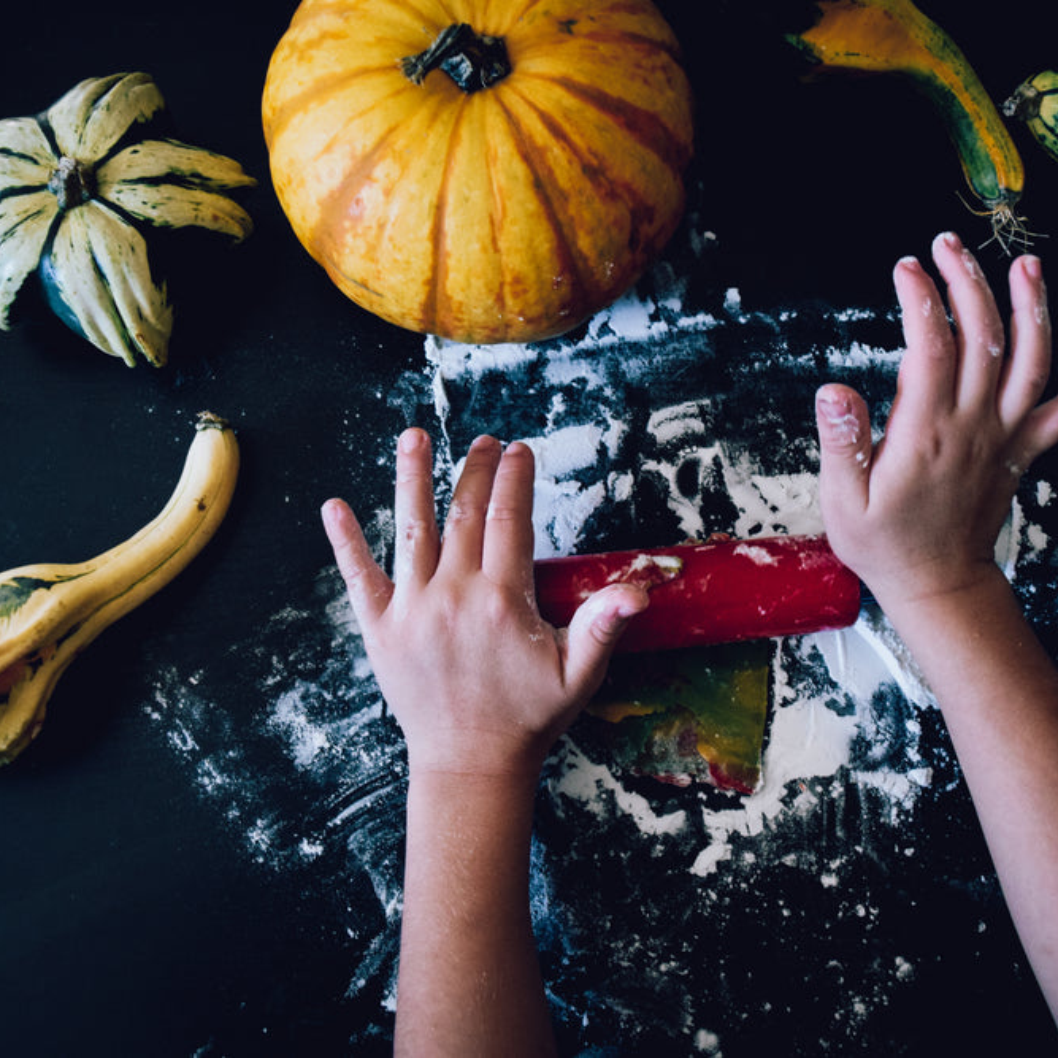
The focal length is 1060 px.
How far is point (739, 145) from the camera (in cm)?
44.3
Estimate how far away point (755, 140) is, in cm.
44.3
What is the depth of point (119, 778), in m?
0.41
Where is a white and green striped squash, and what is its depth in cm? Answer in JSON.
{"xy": [91, 213], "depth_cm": 38.5}
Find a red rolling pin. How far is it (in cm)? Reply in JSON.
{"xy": [711, 590], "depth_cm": 38.1}
